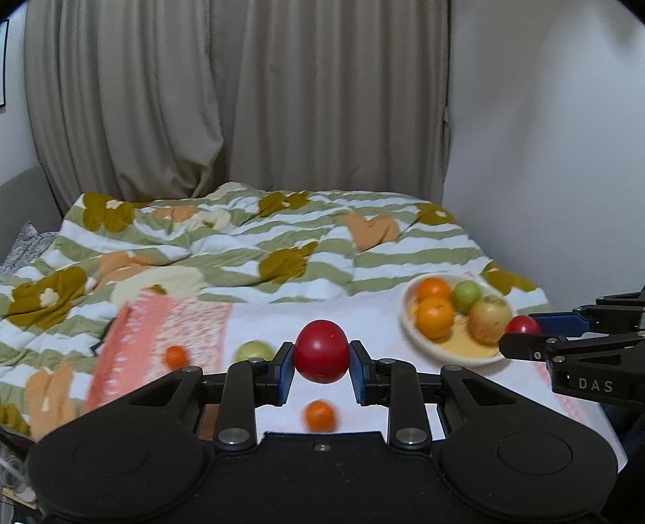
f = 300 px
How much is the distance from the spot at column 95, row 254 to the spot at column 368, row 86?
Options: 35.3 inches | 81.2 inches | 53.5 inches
53.5 inches
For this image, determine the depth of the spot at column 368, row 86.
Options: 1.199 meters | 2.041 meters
1.199 meters
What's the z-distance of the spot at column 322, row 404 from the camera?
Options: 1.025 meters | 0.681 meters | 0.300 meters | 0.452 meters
0.300 meters
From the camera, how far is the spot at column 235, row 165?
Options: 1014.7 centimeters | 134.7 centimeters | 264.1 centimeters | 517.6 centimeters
134.7 centimeters
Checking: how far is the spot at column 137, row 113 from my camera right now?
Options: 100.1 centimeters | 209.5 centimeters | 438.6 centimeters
100.1 centimeters
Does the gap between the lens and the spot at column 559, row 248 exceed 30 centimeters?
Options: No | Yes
Yes
